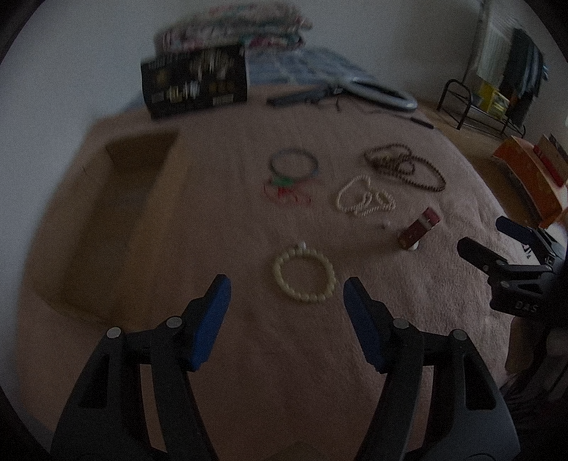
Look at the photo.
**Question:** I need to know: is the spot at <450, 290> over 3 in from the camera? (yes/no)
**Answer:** Yes

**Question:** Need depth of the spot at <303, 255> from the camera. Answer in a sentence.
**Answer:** The camera depth at the spot at <303, 255> is 8.7 in.

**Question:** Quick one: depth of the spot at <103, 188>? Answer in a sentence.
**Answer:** The camera sees the spot at <103, 188> at a depth of 10.2 in.

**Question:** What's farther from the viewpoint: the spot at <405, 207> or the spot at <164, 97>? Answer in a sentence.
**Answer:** Comparing the spot at <164, 97> and the spot at <405, 207>, the more distant object is the spot at <164, 97>.

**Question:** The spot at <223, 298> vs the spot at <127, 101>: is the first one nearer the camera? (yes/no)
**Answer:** Yes

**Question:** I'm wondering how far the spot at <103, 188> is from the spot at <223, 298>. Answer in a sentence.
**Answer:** The actual distance between the spot at <223, 298> and the spot at <103, 188> is close to 12.6 in.

